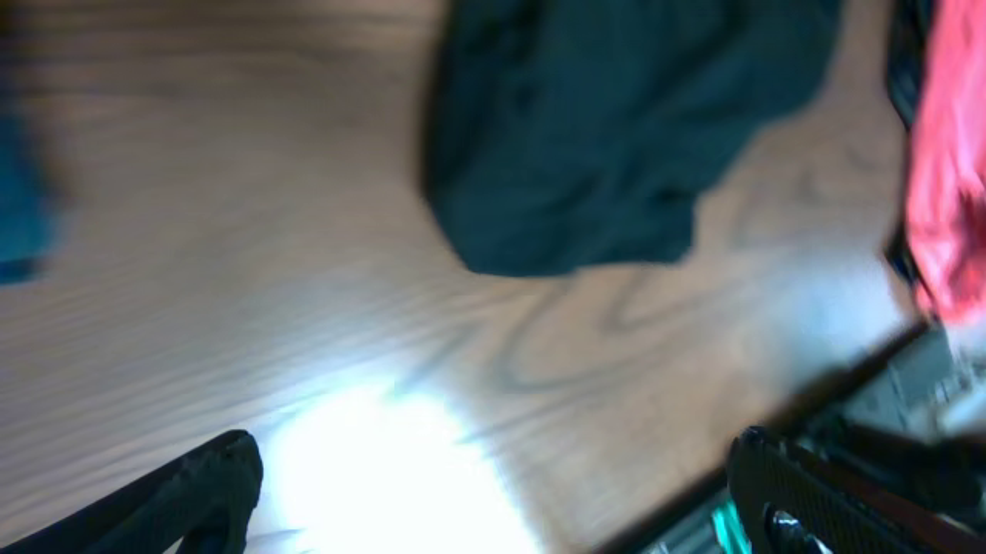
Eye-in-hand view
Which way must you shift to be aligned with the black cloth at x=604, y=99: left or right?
right
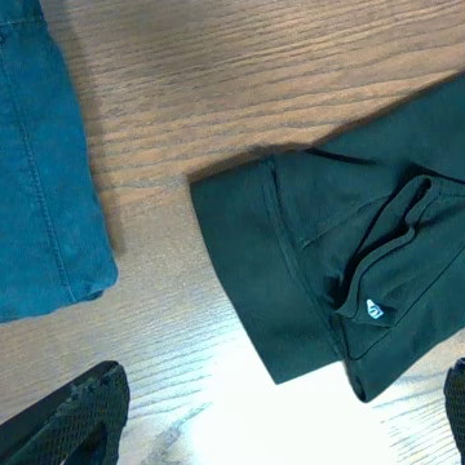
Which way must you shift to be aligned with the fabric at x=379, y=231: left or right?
right
